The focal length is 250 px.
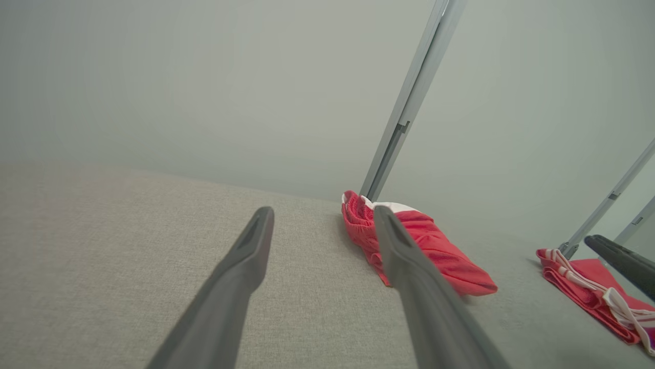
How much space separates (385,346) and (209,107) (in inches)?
23.09

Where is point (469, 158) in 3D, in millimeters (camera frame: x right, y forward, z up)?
(441, 770, 117)

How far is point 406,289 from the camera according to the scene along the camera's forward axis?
0.073 meters

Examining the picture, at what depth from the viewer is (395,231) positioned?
0.287 feet

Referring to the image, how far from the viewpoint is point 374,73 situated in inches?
23.97

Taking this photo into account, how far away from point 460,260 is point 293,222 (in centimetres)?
20.9

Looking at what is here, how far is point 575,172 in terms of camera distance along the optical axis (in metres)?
0.834

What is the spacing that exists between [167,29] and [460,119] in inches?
29.20

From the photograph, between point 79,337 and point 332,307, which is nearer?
point 79,337

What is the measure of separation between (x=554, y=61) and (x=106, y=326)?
101.9cm

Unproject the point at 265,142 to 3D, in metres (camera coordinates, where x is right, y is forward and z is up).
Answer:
(-0.156, 0.639, 0.135)

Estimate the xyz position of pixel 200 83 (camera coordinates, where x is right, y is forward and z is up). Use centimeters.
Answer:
(-27.8, 54.7, 24.7)

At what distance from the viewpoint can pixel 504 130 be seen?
73.7cm

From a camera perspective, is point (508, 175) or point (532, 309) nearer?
point (532, 309)

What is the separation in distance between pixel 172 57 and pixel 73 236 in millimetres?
443

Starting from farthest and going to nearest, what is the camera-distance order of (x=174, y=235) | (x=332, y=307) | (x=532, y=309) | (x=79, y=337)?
(x=532, y=309), (x=174, y=235), (x=332, y=307), (x=79, y=337)

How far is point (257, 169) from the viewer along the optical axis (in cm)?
66.9

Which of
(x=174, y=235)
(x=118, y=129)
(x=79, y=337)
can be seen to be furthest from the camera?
(x=118, y=129)

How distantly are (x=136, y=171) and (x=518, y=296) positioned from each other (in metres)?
0.567

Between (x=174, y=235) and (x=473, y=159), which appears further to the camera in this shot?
(x=473, y=159)

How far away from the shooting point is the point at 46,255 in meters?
0.198

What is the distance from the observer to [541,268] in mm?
442

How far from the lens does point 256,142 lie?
63.4cm
